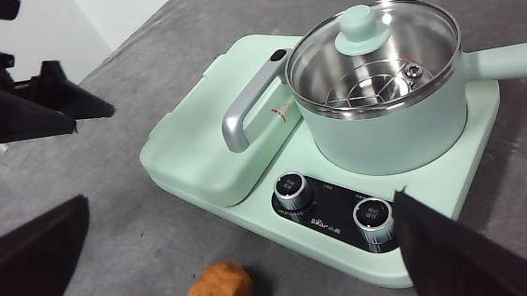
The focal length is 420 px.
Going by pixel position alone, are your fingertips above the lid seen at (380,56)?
no
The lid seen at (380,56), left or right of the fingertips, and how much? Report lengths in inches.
right: 4.9
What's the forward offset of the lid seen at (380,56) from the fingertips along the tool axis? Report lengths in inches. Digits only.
10.4
